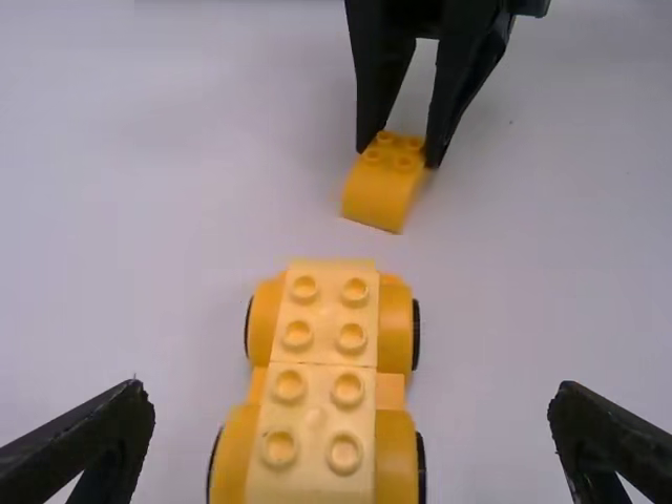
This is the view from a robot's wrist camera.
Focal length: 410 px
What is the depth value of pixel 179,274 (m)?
Around 0.188 meters.
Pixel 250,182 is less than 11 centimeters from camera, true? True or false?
false
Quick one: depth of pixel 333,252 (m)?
I'd say 0.194 meters.
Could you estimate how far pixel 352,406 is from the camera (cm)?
Maybe 11.1 centimeters.
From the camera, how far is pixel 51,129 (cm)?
That's 26.0 centimeters.
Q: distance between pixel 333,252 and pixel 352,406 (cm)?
It comes to 9.4 centimeters.
